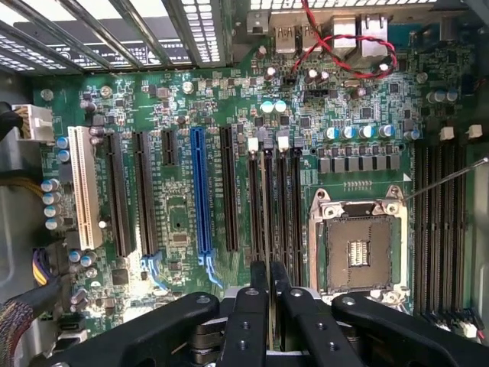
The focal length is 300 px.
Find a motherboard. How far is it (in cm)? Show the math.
Pixel: (186, 176)
Edges: (49, 194), (417, 168)
Apparent size = sqrt((417 - 49)^2 + (194 - 168)^2) = 369 px
Real size ≈ 27.2 cm
Depth = focal length * real size / apparent size = 300 * 27.2 / 369 = 22.1 cm
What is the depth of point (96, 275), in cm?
22.8
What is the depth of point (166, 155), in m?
0.212
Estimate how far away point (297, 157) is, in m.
0.215
